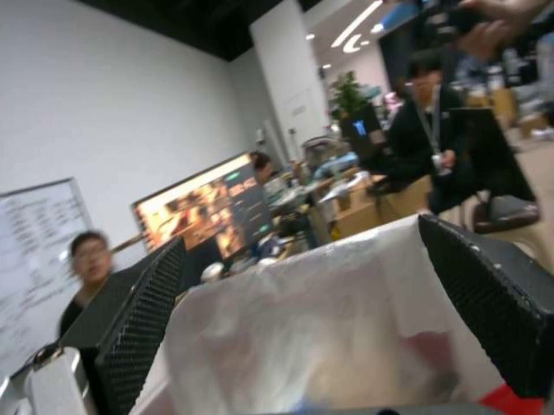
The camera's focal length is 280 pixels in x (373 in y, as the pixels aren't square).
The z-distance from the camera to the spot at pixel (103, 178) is 109 inches.
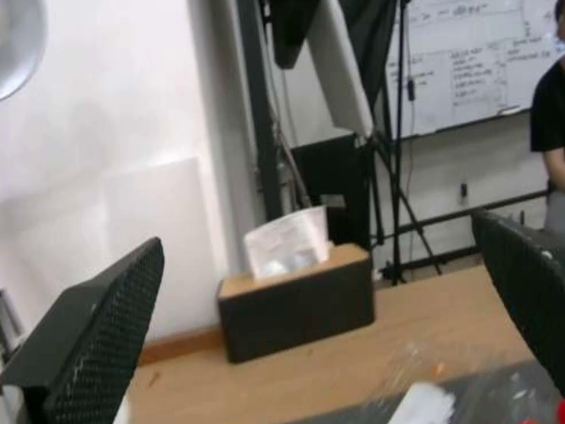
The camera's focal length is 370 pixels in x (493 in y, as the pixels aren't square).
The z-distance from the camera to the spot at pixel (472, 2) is 88 inches.
